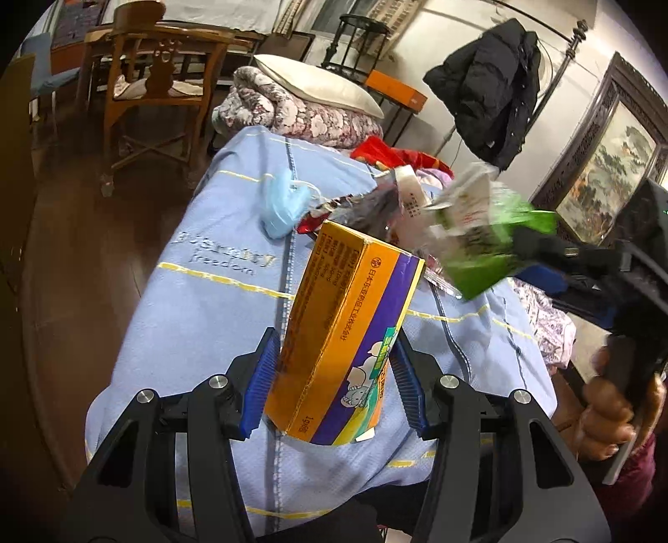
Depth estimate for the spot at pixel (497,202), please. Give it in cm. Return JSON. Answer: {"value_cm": 12.9}
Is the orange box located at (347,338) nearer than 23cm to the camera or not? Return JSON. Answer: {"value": true}
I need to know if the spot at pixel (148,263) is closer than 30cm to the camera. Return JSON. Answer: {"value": false}
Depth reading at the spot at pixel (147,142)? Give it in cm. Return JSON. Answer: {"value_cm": 104.4}
